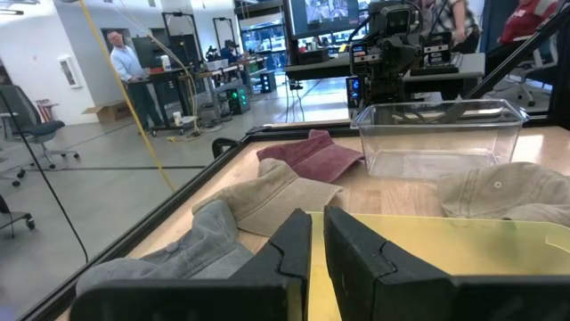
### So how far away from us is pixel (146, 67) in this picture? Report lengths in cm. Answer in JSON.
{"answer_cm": 417.7}

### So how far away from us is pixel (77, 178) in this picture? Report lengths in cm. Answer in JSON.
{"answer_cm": 333.3}

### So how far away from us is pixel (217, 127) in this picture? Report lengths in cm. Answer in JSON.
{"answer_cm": 451.8}

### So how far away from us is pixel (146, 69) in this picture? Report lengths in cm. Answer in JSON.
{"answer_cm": 411.3}

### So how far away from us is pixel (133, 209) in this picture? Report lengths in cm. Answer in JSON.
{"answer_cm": 241.3}

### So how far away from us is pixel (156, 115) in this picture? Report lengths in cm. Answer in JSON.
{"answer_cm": 453.6}

